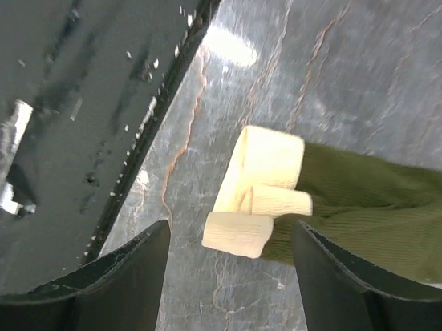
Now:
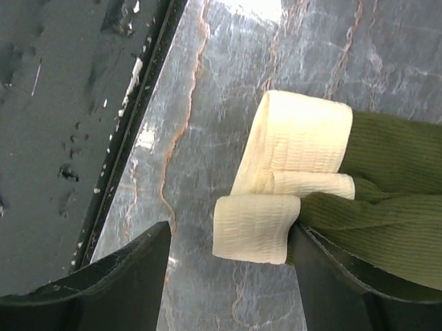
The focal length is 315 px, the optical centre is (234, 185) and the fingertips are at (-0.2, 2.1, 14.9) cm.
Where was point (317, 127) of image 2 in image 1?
[279, 152]
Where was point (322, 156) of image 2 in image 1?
[284, 175]
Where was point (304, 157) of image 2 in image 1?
[272, 175]
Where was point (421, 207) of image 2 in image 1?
[359, 219]
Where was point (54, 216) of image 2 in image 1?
[75, 214]
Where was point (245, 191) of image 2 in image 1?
[228, 201]
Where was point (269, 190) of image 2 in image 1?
[247, 200]
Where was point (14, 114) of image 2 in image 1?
[56, 133]
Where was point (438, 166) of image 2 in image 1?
[363, 182]
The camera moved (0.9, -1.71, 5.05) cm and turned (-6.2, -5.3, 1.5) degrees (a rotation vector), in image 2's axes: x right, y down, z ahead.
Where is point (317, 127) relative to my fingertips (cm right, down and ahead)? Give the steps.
Same point in image 1: (279, 152)
Lens distortion: small
Without the rotation = (279, 152) rotated by (6.2, 5.3, -1.5) degrees = (309, 114)
Shift in y = 114 − 127 = -13 px
Pixels from centre = 114 − 185 = -71 px
Depth = (focal length × move down − pixels from centre × move ahead) ÷ shift = (315 × (-1.71) − (-71) × 5.05) ÷ (-13) = (-538.65 − (-358.55)) ÷ (-13) = -180.1 ÷ (-13) = 13.9 cm
Right of the camera = (x − centre x) × depth ÷ focal length = (317 − 234) × 13.9 ÷ 315 = 3.7 cm
Down from the camera = (y − centre y) × depth ÷ focal length = (127 − 185) × 13.9 ÷ 315 = -2.6 cm
Offset = (right, down, depth) − fingertips = (3.7, -2.6, 13.9) − (-0.2, 2.1, 14.9) = (3.9, -4.7, -1.0) cm
Between the fingers? no
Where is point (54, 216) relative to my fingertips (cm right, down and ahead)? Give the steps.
Same point in image 1: (75, 214)
Lens distortion: small
Without the rotation = (75, 214) rotated by (6.2, 5.3, -1.5) degrees = (111, 183)
Shift in x = 111 − 54 = 57 px
Pixels from centre = 111 − 234 = -123 px
Depth = (focal length × move right − pixels from centre × move ahead) ÷ shift = (315 × 0.9 − (-123) × 5.05) ÷ 57 = (283.5 − (-621.15)) ÷ 57 = 904.65 ÷ 57 = 15.9 cm
Right of the camera = (x − centre x) × depth ÷ focal length = (54 − 234) × 15.9 ÷ 315 = -9.1 cm
Down from the camera = (y − centre y) × depth ÷ focal length = (216 − 185) × 15.9 ÷ 315 = 1.6 cm
Offset = (right, down, depth) − fingertips = (-9.1, 1.6, 15.9) − (-0.2, 2.1, 14.9) = (-8.9, -0.5, 1.0) cm
Between the fingers? no
